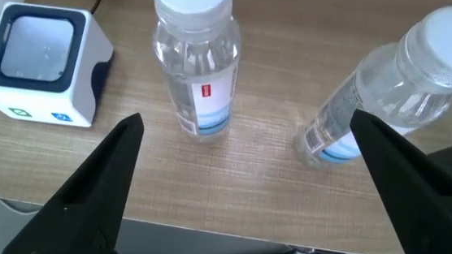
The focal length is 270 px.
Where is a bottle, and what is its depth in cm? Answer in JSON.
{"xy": [402, 85], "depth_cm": 14.8}
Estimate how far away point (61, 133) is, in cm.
30.8
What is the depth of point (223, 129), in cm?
28.0
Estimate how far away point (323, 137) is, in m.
0.237
